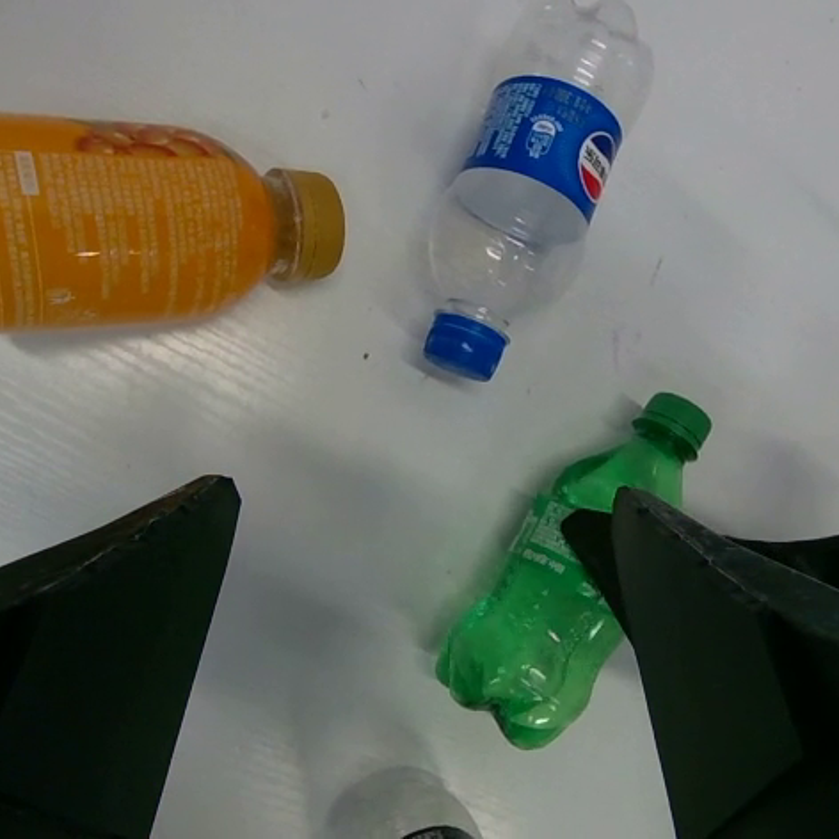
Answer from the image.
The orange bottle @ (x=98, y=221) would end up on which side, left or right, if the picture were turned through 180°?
right

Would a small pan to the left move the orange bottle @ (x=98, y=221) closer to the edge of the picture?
no

